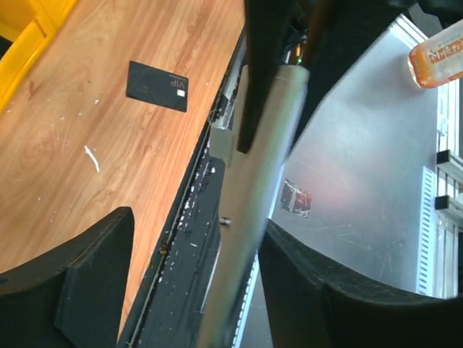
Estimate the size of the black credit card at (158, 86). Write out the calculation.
Physical size ≈ 8.3 cm
Opposite edges: (128, 78), (187, 95)
Size in the image = √((187 − 128)² + (95 − 78)²) = 61 px
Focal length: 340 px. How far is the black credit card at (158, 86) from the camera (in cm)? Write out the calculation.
Distance from the camera = focal length × physical size ÷ size in the image = 340 × 8.3 ÷ 61 = 46.3 cm
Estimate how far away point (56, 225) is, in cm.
35.9
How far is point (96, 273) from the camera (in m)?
0.10
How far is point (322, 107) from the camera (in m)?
0.59
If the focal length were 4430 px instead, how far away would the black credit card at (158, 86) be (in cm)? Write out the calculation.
Distance from the camera = focal length × physical size ÷ size in the image = 4430 × 8.3 ÷ 61 = 602.8 cm
